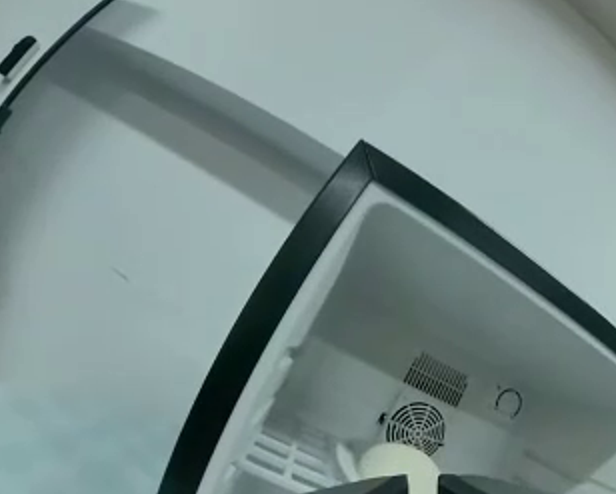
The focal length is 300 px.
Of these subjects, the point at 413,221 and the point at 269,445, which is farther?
the point at 269,445

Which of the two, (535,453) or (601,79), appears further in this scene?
(601,79)

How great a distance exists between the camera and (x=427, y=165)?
726 mm

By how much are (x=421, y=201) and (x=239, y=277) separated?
2.187 feet

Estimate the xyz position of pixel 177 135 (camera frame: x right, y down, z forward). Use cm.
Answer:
(-38.5, -32.3, 92.2)

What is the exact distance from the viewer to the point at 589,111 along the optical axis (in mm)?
824

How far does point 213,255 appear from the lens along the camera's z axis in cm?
81.6

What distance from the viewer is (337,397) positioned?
0.340 m

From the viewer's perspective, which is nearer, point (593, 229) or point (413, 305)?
point (413, 305)

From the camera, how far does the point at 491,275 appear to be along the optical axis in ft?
0.567

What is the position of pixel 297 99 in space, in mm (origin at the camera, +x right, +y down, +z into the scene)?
(-42, -362, 770)

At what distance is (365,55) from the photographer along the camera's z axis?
817 mm

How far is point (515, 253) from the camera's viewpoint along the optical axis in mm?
172

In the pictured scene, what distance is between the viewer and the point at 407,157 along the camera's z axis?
2.397 ft

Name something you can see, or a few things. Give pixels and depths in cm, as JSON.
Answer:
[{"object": "plate", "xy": [397, 463], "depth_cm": 20.3}]

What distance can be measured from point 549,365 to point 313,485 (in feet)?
0.842

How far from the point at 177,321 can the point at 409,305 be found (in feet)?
2.082

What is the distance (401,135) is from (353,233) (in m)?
0.656
